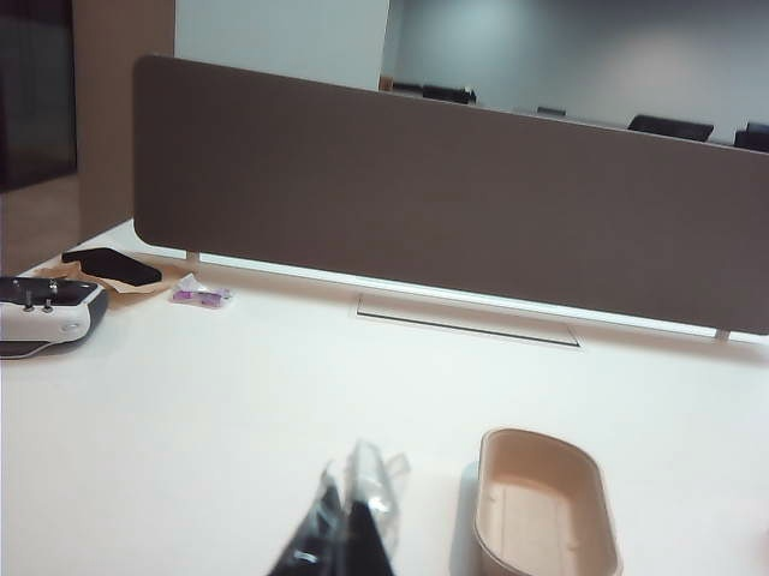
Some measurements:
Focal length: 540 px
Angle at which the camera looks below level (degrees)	20
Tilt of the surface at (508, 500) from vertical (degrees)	87
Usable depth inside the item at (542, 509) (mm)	48
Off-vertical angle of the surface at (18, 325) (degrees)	1
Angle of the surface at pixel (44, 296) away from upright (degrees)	84
